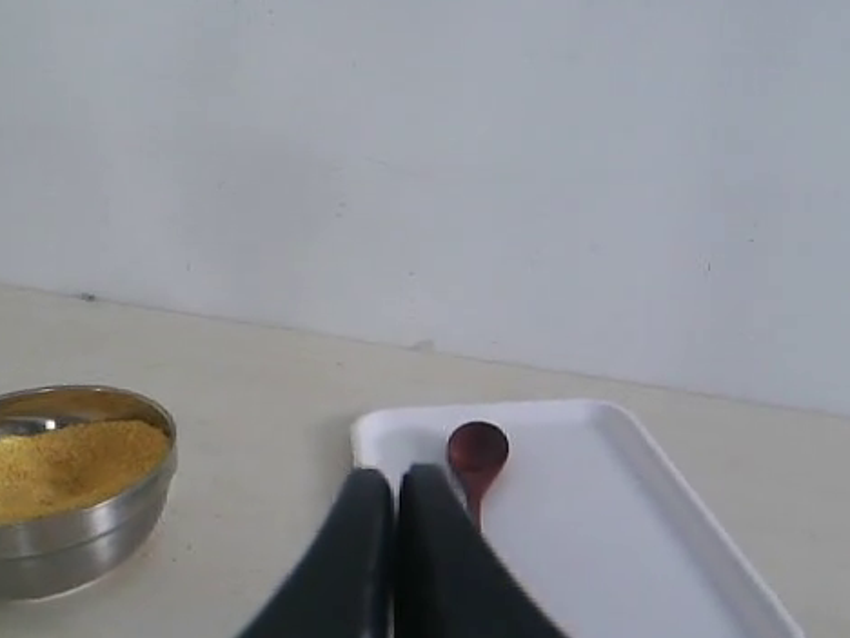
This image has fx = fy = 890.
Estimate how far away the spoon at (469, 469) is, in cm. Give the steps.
Actual size: about 3.1 cm
Edges: (447, 461), (493, 479)
Apparent size = sqrt((493 - 447)^2 + (479 - 461)^2) = 49 px
Distance from the camera = focal length * actual size / apparent size = 890 * 3.1 / 49 = 56.3 cm
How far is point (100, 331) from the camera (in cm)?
77.6
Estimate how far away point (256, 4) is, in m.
0.68
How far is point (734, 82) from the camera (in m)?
0.59
